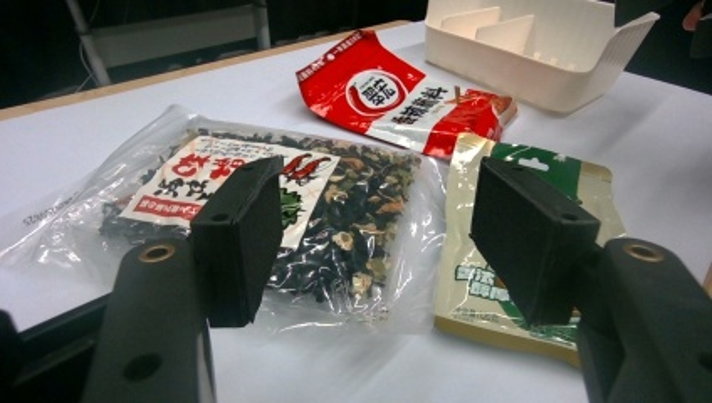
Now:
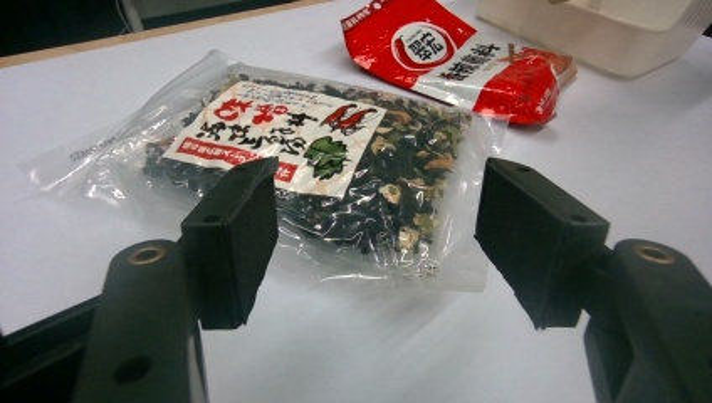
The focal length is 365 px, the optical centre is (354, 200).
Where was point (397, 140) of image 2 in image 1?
[349, 187]
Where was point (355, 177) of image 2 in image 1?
[308, 226]
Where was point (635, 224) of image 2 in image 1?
hidden
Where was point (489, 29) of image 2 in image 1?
[437, 72]
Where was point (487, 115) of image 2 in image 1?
[436, 155]
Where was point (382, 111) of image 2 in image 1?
[335, 159]
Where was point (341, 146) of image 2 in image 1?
[296, 197]
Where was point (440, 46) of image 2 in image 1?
[392, 91]
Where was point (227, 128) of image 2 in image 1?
[185, 184]
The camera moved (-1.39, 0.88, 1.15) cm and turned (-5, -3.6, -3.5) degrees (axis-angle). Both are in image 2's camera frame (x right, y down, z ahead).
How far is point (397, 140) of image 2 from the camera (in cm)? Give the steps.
Same point in image 1: (349, 187)
Lens distortion: small
Corrected for the turn = (349, 187) rotated by (5, 3.6, 3.5) degrees = (374, 155)
Disparity in x = 374 - 397 = -23 px
Pixels from centre = 374 - 354 = 20 px
Depth = (focal length · move right - pixels from centre · move ahead) / disparity = (365 · (-1.39) - 20 · 1.15) / (-23) = (-507.35 - 23) / (-23) = -530.35 / (-23) = 23.1 cm
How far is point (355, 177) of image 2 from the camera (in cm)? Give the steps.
Same point in image 1: (308, 226)
Lens distortion: small
Corrected for the turn = (308, 226) rotated by (5, 3.6, 3.5) degrees = (331, 192)
Disparity in x = 331 - 355 = -24 px
Pixels from centre = 331 - 354 = -23 px
Depth = (focal length · move right - pixels from centre · move ahead) / disparity = (365 · (-1.39) - (-23) · 1.15) / (-24) = (-507.35 - (-26.45)) / (-24) = -480.9 / (-24) = 20.0 cm
